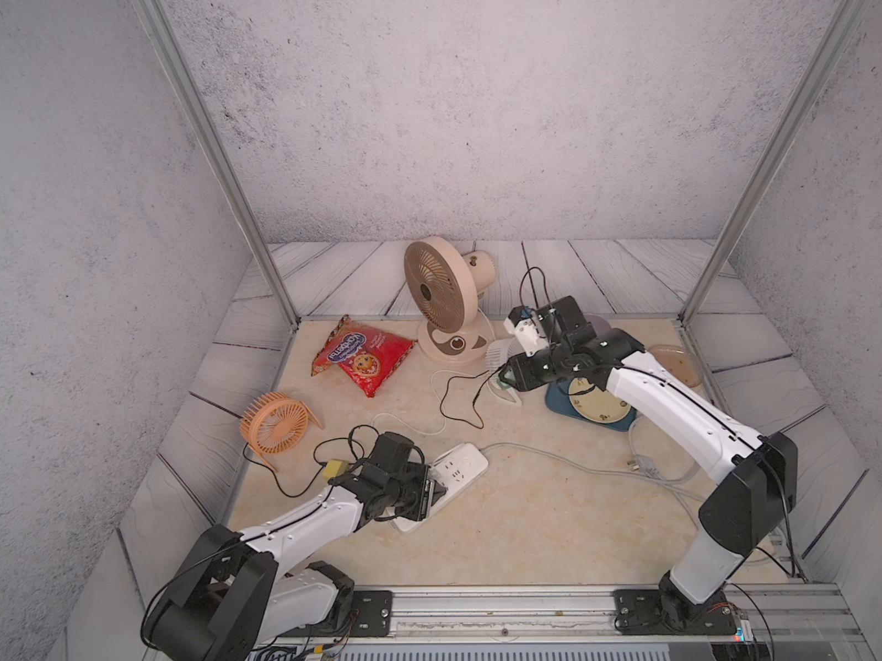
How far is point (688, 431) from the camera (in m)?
0.491
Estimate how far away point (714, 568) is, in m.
0.559
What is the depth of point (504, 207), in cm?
101.0
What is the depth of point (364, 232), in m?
1.061
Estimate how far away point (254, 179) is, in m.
0.949
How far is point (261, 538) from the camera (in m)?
0.471
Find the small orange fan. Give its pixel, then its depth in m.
(273, 423), 0.895 m
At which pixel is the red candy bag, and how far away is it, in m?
(369, 355), 1.063 m
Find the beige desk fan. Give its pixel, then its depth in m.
(446, 284), 0.926 m
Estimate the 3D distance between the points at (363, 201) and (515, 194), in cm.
36.2
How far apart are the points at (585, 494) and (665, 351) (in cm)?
48.7
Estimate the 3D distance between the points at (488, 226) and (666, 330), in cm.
61.2
